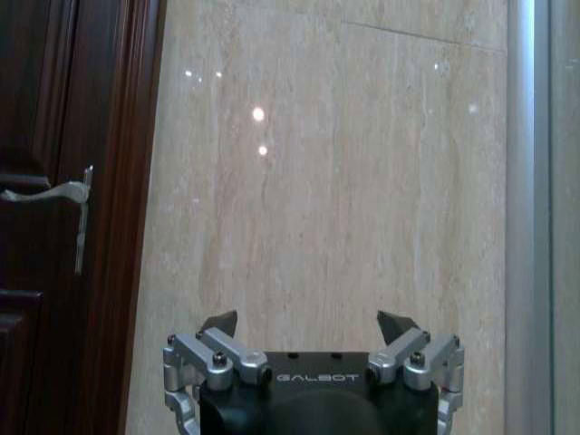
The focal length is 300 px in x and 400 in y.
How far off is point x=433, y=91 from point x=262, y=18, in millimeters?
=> It comes to 271 mm.
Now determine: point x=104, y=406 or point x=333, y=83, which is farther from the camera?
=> Point x=333, y=83, I'd say.
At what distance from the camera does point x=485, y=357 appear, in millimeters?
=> Its depth is about 422 mm.
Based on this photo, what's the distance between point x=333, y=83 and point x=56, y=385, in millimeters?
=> Roughly 558 mm in a straight line.
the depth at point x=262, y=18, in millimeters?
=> Approximately 425 mm.
